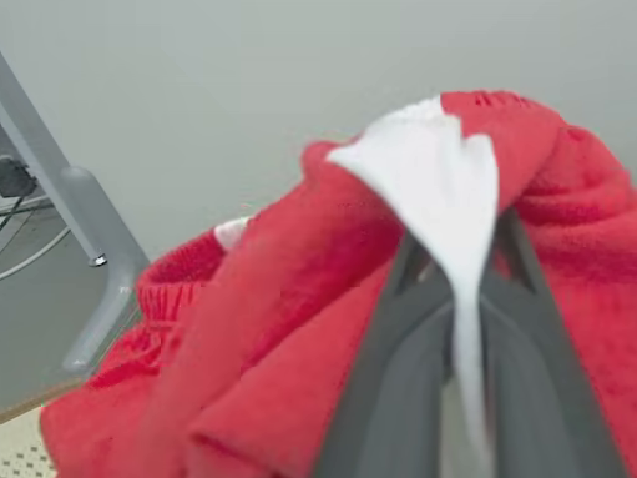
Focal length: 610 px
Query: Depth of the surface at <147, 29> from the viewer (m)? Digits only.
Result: 0.620
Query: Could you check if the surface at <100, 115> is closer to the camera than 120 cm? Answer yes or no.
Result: Yes
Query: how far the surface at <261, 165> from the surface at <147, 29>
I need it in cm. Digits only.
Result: 17.7
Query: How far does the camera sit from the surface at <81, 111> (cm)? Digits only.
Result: 72.9
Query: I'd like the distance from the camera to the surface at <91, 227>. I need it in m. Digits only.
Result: 0.839
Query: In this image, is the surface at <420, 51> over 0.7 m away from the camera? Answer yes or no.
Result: No
